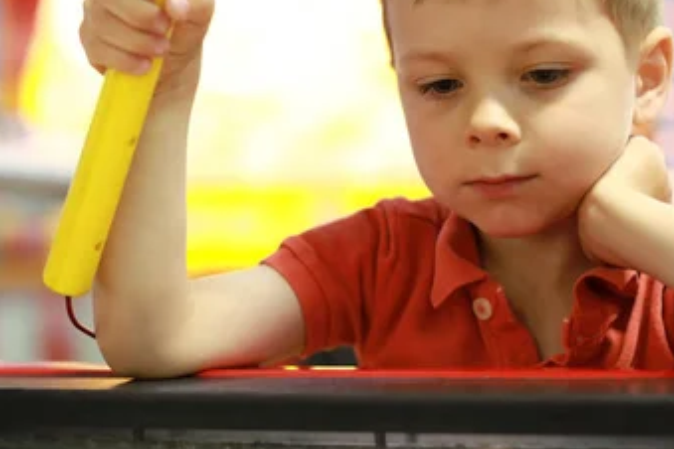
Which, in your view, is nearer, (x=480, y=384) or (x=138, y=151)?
(x=480, y=384)

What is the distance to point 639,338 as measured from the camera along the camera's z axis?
2.81 ft

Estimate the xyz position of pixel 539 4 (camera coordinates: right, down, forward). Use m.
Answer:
(0.12, -0.13, 0.79)

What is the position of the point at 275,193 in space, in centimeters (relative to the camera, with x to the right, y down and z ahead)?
(-16, -8, 338)

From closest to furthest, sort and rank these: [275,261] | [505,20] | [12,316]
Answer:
1. [505,20]
2. [275,261]
3. [12,316]

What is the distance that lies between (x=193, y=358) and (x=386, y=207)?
0.85 ft

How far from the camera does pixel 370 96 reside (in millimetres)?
3393

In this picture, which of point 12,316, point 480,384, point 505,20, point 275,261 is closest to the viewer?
point 480,384

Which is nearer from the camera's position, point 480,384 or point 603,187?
point 480,384

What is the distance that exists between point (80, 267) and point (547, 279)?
34 cm

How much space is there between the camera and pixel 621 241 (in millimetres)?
781

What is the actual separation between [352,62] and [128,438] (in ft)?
9.14

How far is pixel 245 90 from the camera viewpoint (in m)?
3.39

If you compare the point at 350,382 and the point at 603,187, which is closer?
the point at 350,382

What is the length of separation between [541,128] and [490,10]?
0.25ft

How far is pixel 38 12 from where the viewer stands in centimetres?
354

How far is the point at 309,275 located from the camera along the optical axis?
929mm

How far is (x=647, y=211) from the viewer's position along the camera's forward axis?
78 cm

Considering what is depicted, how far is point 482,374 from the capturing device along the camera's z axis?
0.71m

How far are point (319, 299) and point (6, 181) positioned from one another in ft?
4.47

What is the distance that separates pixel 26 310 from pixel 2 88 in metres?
0.63

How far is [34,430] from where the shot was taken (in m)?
0.69

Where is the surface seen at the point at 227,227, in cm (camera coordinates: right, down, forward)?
(-29, 1, 340)
